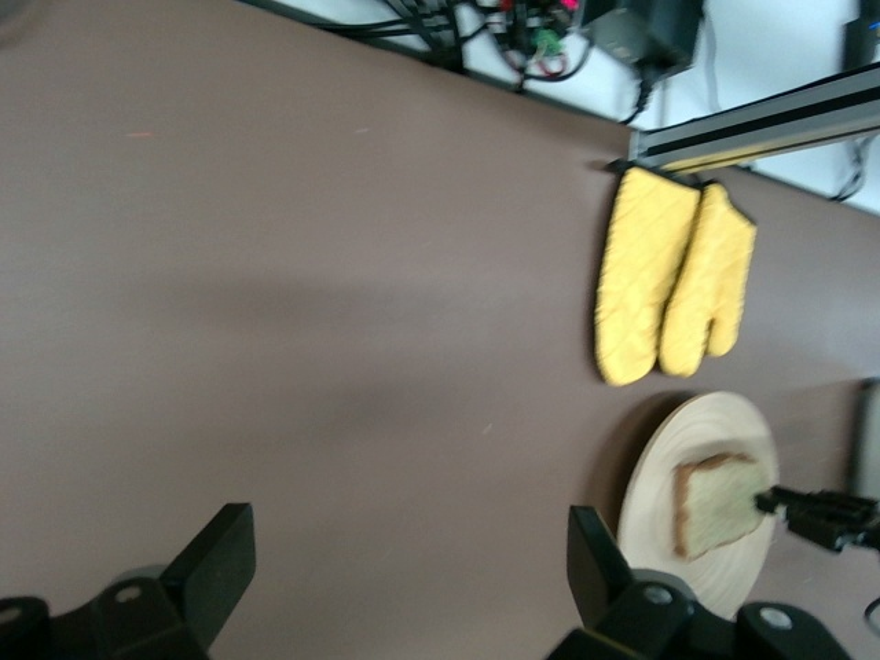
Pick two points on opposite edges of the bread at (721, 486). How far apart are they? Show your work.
Real size ~ 11.6 cm
Edges: (721, 454), (721, 545)
Size in the image = 545 - 454 = 91 px
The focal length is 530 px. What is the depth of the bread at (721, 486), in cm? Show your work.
Depth = focal length * real size / size in the image = 530 * 11.6 / 91 = 67.6 cm
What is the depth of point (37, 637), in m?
0.099
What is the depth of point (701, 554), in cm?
66.5
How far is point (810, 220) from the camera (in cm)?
79.2
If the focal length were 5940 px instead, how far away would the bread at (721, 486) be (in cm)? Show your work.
Depth = focal length * real size / size in the image = 5940 * 11.6 / 91 = 757.2 cm
